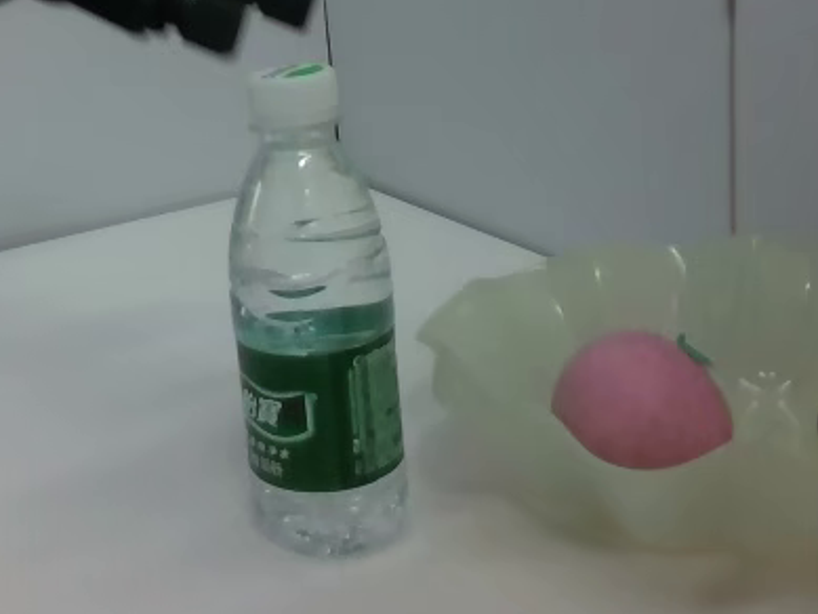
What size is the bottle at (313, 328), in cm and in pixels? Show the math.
Real size ≈ 18.1 cm
Edge pixels: (294, 67), (330, 553)
Apparent size = √((330 − 294)² + (553 − 67)²) = 487 px
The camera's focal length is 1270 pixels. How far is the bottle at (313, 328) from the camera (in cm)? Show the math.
Depth = focal length × real size / apparent size = 1270 × 18.1 / 487 = 47.2 cm
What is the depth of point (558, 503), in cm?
48.8
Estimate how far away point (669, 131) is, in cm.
65.1
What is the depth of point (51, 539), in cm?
51.2
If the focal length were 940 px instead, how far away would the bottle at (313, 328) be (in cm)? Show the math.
Depth = focal length × real size / apparent size = 940 × 18.1 / 487 = 34.9 cm
